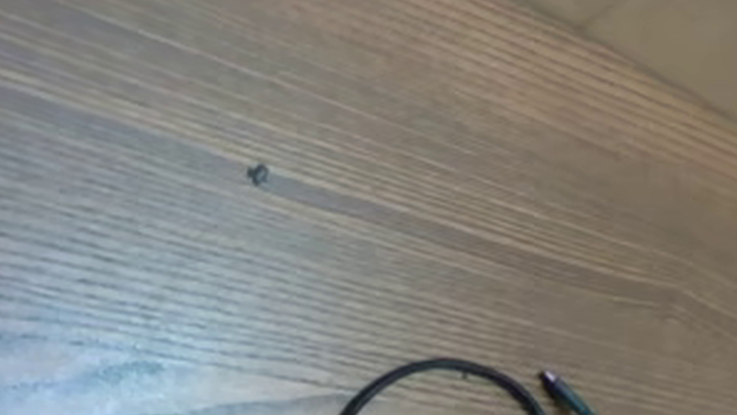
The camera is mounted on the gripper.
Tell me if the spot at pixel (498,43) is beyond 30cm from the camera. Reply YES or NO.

YES

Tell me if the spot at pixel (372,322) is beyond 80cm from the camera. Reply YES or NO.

NO

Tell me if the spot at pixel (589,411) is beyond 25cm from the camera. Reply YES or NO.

YES

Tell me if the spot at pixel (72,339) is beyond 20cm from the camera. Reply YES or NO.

YES

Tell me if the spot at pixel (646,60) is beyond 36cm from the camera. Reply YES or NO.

YES

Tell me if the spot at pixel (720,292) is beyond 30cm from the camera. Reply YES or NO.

YES

